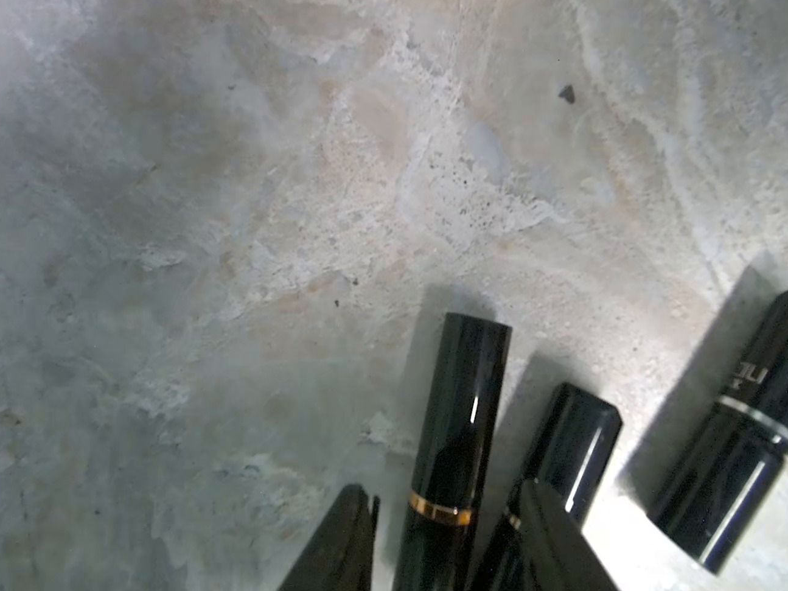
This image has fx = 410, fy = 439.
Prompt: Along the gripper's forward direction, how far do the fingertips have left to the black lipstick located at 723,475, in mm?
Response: 13 millimetres

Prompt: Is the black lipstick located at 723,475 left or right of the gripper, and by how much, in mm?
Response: 74 millimetres right

